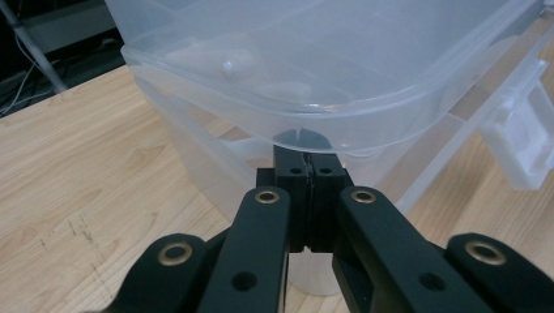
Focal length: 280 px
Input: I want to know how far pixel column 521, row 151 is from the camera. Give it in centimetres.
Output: 16.8cm
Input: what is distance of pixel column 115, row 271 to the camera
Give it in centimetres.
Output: 19.6cm
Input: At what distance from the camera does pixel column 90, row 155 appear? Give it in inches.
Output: 10.8in
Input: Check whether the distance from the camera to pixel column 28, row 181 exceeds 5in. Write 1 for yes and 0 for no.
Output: 1
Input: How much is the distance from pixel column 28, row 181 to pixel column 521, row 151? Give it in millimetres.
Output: 383mm
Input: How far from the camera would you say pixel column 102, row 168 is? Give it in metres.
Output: 0.261m
